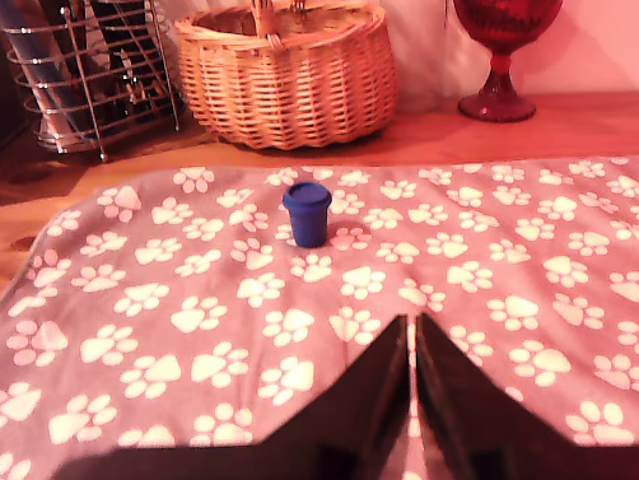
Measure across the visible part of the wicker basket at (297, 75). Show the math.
Real span ≈ 20.5 cm
Opposite edges: (177, 32), (381, 8)
Span in the image = √((381 - 177)² + (32 - 8)²) = 205 px
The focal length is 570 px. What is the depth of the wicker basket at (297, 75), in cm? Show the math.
Distance from the camera = focal length · real span / span in the image = 570 · 20.5 / 205 = 57.0 cm
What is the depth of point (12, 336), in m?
0.350
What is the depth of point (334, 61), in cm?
53.6
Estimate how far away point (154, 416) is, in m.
0.302
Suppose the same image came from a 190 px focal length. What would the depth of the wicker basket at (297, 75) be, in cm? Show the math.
Distance from the camera = focal length · real span / span in the image = 190 · 20.5 / 205 = 19.0 cm
